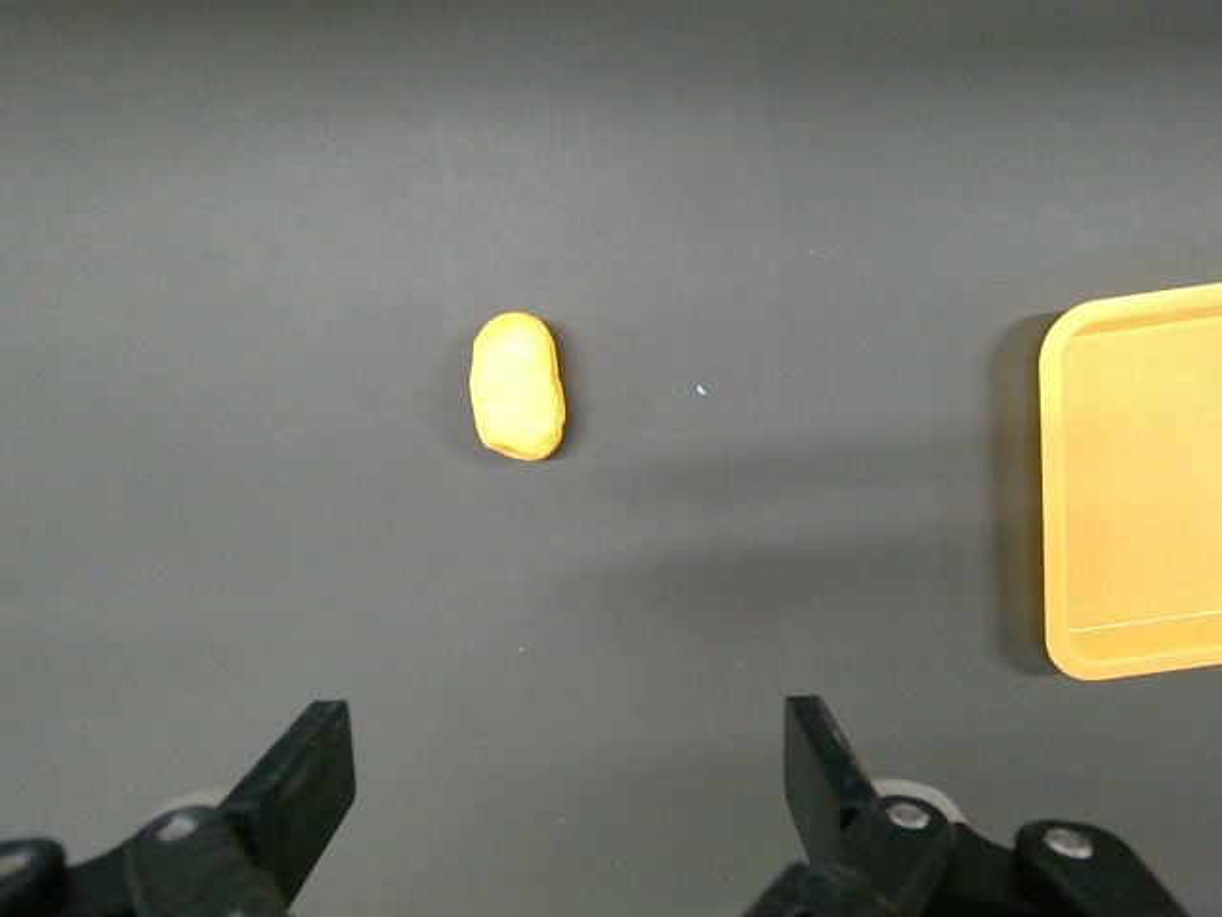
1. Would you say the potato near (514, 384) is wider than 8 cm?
nope
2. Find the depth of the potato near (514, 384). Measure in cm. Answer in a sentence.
The z-distance from the camera to the potato near (514, 384) is 45.5 cm.
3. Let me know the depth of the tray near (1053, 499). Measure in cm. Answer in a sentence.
The tray near (1053, 499) sits 48.7 cm from the camera.
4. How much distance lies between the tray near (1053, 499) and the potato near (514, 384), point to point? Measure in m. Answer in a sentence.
The 3D distance between the tray near (1053, 499) and the potato near (514, 384) comes to 0.361 m.
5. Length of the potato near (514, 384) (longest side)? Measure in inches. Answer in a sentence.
The estimate for the length of the potato near (514, 384) is 3.6 in.
